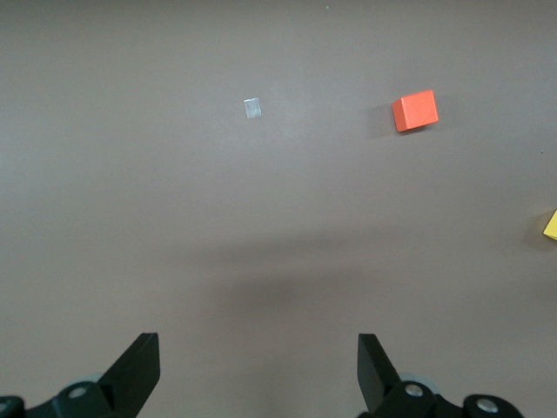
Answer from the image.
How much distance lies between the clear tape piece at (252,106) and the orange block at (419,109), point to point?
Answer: 26.3 cm
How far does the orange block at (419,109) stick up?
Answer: 4.2 cm
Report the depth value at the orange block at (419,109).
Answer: 51.4 cm
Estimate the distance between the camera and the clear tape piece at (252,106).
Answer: 55.6 cm
